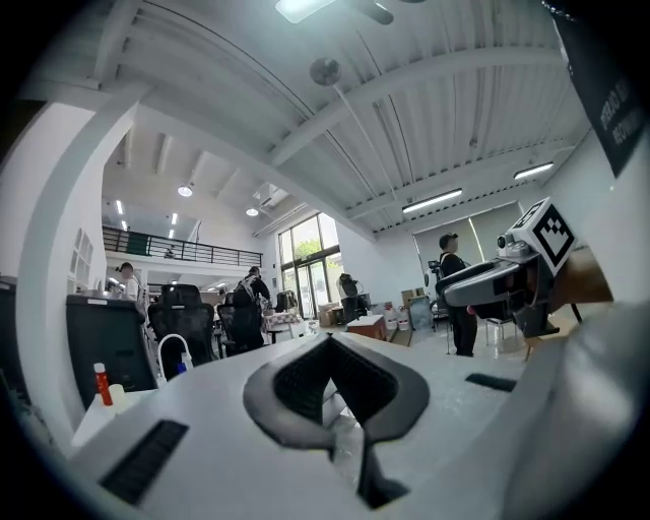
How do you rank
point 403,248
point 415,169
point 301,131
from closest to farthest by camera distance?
point 301,131, point 415,169, point 403,248

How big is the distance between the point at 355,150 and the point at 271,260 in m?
6.800

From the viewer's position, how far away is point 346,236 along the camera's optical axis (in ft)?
17.704

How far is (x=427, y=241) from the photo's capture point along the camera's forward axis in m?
4.119

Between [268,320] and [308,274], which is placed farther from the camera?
[308,274]

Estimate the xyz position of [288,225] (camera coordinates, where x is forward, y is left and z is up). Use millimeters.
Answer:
(7329, 1850, 1600)

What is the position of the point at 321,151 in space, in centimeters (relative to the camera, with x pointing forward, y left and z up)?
(167.4, 6.5, 131.7)

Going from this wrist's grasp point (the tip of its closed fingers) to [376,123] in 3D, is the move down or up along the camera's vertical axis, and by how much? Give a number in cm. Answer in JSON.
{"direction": "up", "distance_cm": 155.5}

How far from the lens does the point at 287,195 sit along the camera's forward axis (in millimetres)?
6357

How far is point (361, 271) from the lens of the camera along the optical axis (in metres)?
4.981

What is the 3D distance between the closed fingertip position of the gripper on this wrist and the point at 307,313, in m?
6.631

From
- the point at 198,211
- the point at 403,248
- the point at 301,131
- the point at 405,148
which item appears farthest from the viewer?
the point at 198,211

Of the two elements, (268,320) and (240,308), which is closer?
(240,308)

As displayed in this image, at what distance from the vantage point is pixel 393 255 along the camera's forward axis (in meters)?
4.505

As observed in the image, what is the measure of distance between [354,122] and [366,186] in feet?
3.981

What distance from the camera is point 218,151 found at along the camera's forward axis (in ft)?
3.673

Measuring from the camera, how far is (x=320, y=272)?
6.223 metres

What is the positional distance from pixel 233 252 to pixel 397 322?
723.4 centimetres

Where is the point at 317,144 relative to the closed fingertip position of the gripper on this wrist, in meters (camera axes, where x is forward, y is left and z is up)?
(1.448, 0.117, 1.387)

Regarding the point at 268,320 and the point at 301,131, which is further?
the point at 268,320

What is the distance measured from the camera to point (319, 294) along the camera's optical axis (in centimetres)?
612.5

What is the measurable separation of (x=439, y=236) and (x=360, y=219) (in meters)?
2.541

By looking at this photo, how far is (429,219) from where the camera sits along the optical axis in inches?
156.89

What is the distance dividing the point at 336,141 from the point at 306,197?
87.9 centimetres

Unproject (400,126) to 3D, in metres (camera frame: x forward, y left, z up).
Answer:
(1.362, -0.862, 1.545)

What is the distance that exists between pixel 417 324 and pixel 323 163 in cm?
410.2

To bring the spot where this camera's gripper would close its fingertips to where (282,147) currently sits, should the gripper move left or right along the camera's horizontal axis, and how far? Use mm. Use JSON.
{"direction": "left", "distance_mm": 480}
